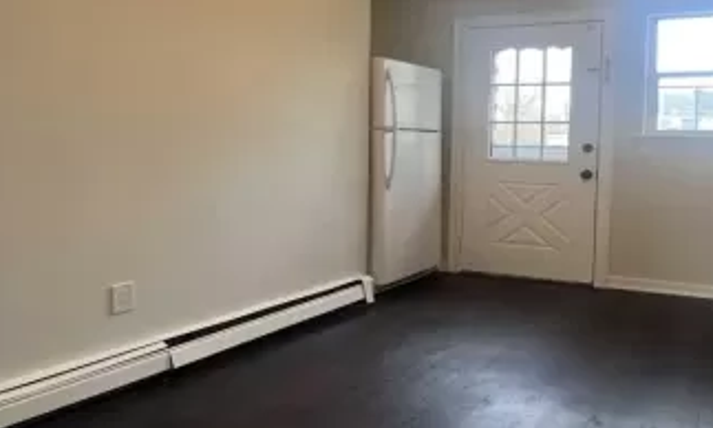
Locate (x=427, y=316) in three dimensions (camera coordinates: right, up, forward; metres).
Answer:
(0.44, -0.59, 4.08)

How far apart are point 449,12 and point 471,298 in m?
2.17

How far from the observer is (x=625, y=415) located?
2.56m

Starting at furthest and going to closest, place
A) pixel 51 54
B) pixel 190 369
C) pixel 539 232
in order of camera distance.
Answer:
pixel 539 232
pixel 190 369
pixel 51 54

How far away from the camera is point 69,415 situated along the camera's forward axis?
2879mm

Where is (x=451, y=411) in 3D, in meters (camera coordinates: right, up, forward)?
(0.38, -0.75, 2.71)

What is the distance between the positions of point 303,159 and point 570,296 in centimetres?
192

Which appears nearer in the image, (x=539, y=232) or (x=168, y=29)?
(x=168, y=29)

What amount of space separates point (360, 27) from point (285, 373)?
2155mm

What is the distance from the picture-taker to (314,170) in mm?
4090

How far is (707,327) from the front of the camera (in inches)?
142

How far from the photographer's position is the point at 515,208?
5.00 metres

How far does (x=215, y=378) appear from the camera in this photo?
324 cm

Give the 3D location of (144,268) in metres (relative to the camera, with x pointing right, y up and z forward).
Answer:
(-0.84, -0.22, 3.21)

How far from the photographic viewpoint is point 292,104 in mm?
3877

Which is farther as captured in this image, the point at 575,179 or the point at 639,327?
the point at 575,179

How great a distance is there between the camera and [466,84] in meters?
5.12

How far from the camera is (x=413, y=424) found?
8.59ft

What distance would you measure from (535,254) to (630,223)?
0.74 meters

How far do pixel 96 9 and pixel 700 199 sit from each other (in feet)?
11.6

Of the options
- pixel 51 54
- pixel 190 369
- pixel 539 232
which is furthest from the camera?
pixel 539 232

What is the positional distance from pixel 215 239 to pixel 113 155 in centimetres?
67
